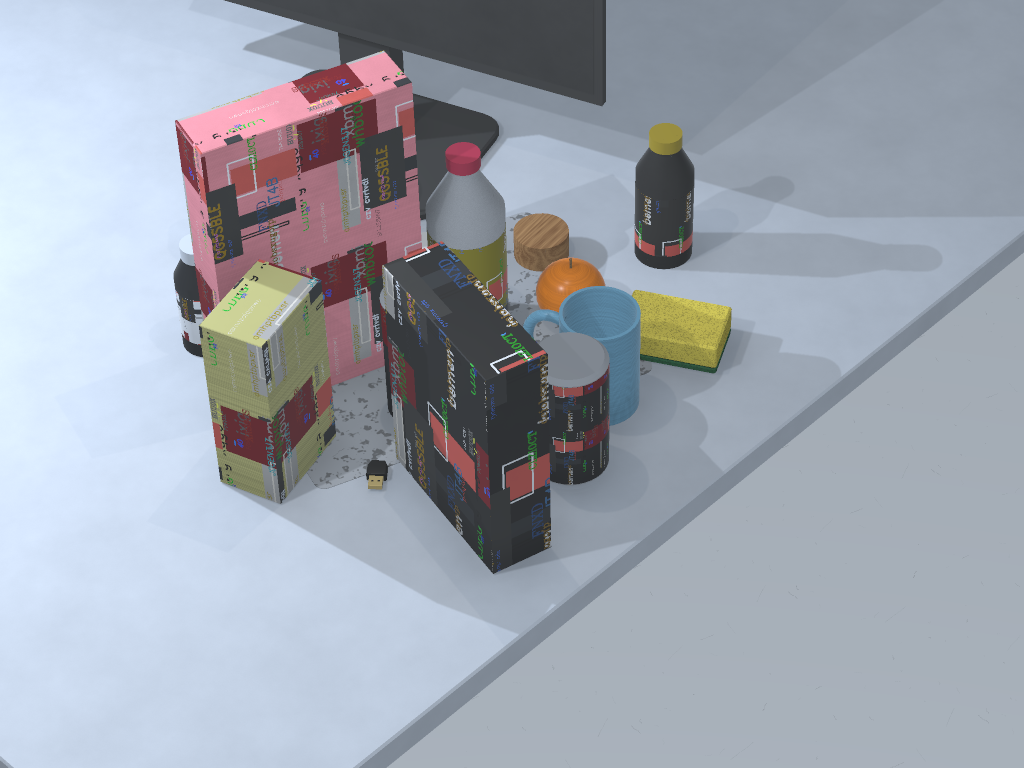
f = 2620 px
viewer distance to the box seen at column 469, row 405: 2.04 meters
viewer distance to the cylinder seen at column 540, row 241: 2.40 meters
viewer distance to the surface at column 691, row 169: 2.36 meters
viewer distance to the USB stick seen at column 376, row 473: 2.22 meters
viewer distance to the can seen at column 577, row 407: 2.15 meters
